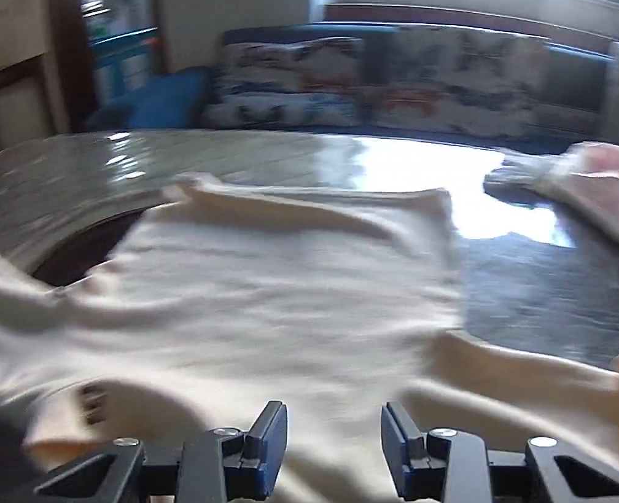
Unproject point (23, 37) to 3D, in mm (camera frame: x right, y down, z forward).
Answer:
(-1821, -1413, 2269)

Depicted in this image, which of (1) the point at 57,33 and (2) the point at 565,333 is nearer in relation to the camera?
(2) the point at 565,333

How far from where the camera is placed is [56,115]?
251.3 cm

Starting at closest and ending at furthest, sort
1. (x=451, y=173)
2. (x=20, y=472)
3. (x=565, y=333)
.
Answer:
(x=20, y=472), (x=565, y=333), (x=451, y=173)

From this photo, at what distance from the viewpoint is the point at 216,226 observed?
38.4cm

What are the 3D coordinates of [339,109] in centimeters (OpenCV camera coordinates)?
(10.8, -54.4, 168.2)

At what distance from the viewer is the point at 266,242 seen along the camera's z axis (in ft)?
1.172

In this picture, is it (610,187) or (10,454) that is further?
(610,187)

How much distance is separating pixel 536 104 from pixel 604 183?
1.451 metres

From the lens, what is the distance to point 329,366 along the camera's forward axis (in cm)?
23.7

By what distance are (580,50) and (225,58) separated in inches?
60.18

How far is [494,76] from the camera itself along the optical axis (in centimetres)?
156.2

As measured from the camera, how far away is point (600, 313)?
27.2cm

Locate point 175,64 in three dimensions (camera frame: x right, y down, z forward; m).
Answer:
(-0.690, -0.973, 2.149)

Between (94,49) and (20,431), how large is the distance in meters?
3.364

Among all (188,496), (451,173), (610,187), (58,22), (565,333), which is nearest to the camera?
(188,496)

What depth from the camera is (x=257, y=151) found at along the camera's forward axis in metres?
0.540

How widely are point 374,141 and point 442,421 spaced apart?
1.405ft

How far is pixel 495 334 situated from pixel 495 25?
6.909ft

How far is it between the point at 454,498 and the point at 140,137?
0.659 m

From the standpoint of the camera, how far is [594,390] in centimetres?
20.2

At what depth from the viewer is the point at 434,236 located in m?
0.361

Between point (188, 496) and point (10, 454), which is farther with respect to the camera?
point (10, 454)
